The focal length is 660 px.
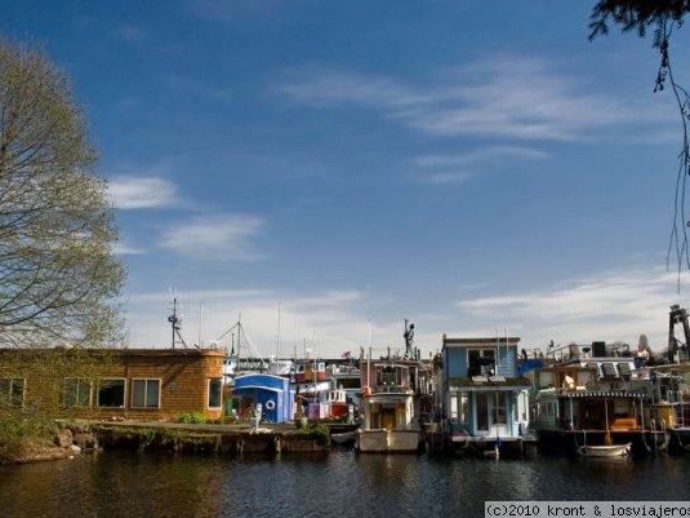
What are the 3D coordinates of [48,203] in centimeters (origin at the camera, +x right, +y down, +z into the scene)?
(-1062, -198, 2349)

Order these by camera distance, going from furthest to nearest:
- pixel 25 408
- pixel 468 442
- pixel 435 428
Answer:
pixel 435 428 → pixel 468 442 → pixel 25 408

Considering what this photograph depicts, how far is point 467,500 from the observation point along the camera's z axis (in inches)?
1013

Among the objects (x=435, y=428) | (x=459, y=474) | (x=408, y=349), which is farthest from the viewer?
(x=408, y=349)

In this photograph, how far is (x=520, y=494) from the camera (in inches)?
1053

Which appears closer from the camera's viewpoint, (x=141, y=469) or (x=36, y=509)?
(x=36, y=509)

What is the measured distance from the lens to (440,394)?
171 ft

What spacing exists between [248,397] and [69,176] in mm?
33219

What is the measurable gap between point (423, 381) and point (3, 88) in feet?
170

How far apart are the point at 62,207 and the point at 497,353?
3042 cm

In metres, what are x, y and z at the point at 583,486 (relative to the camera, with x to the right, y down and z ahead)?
(10.32, 9.82, 28.52)

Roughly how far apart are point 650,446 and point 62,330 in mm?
36369

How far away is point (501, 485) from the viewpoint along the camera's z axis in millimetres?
29235

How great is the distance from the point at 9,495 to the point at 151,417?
2270 centimetres

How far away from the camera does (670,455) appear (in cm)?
4070

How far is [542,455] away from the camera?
41710 millimetres

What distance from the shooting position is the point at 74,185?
23.9m

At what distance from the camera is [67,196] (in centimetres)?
2379

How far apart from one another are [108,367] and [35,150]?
32.9ft

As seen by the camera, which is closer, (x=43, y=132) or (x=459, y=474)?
(x=43, y=132)

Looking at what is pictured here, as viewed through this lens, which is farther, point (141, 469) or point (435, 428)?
point (435, 428)

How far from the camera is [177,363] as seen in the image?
47.3 m

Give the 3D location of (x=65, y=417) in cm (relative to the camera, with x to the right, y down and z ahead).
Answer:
(-1252, 710, 2935)
